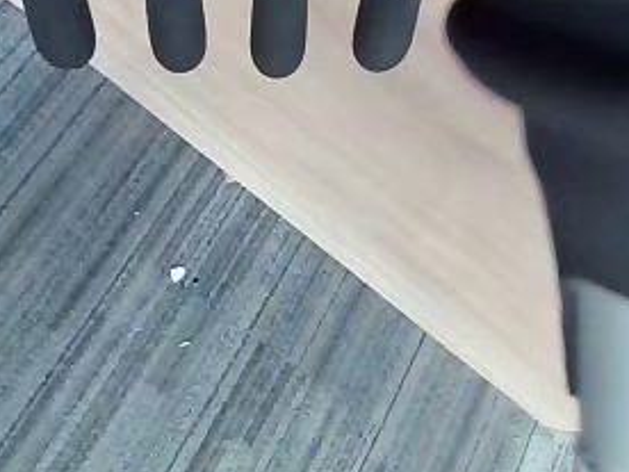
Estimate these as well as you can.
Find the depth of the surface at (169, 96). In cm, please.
60.7 cm, roughly.
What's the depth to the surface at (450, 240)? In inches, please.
Its depth is about 28.5 in.
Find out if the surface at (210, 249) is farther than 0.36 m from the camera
Yes
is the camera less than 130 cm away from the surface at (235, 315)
Yes
